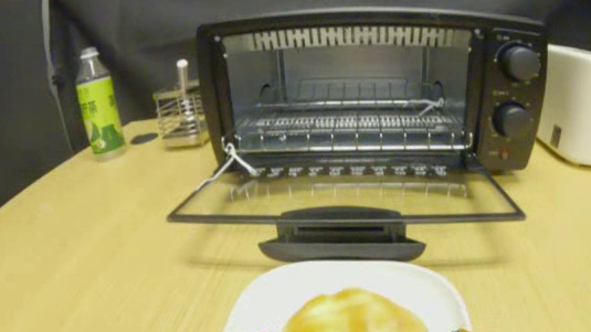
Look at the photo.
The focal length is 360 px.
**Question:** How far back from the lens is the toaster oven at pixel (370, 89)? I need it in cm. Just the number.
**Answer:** 53.1

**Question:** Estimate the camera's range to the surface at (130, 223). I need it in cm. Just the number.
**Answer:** 35.2

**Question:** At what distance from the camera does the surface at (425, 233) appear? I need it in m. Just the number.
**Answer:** 0.271

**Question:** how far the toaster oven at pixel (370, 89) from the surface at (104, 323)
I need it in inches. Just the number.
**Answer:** 18.9

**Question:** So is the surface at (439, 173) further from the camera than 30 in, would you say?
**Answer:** Nope.

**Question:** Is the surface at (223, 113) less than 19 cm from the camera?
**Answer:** Nope.

